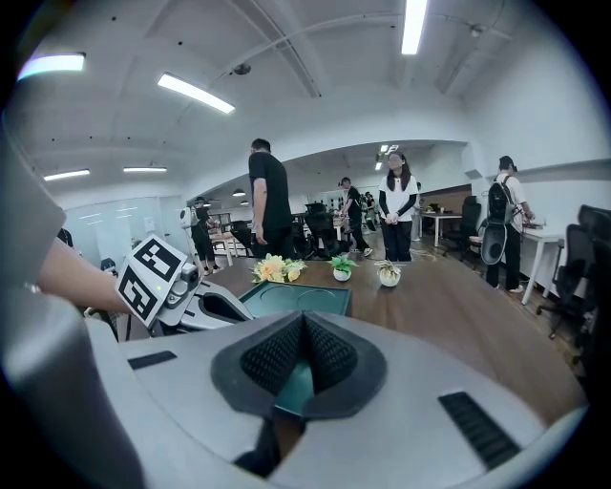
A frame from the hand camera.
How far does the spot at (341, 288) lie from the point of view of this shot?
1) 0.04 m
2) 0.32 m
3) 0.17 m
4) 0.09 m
2
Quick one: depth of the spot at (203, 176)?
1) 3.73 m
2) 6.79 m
1
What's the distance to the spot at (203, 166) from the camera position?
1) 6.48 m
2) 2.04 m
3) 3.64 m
3
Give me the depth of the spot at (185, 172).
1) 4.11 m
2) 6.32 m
1
